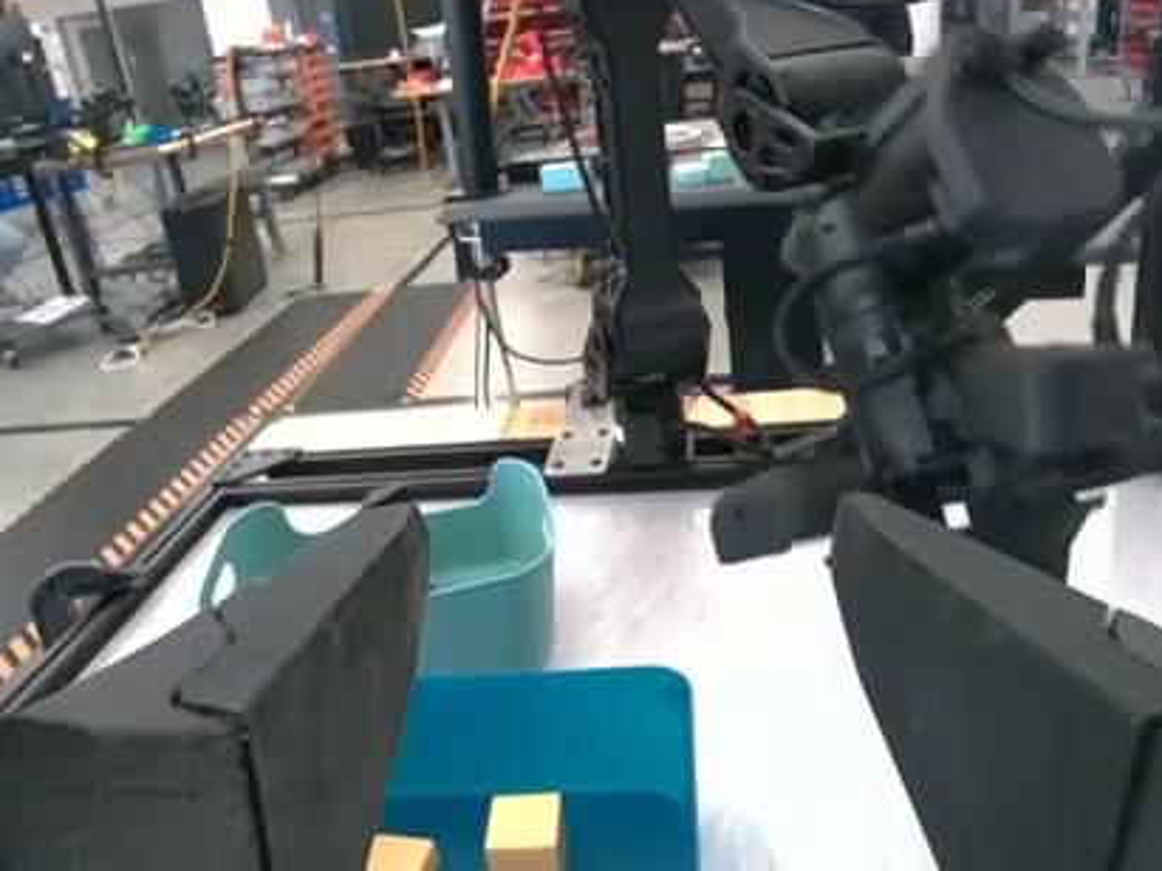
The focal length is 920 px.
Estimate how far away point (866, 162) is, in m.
0.342
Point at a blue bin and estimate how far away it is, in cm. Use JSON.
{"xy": [578, 733], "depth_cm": 44.4}
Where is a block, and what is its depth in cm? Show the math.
Location: (515, 824)
Endpoints: (487, 832), (564, 832)
Size in the image = 564 - 487 = 77 px
Physical size: about 3.3 cm
Depth = focal length * physical size / size in the image = 920 * 3.3 / 77 = 39.4 cm
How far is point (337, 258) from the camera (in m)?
4.918
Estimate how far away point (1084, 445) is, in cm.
30.1
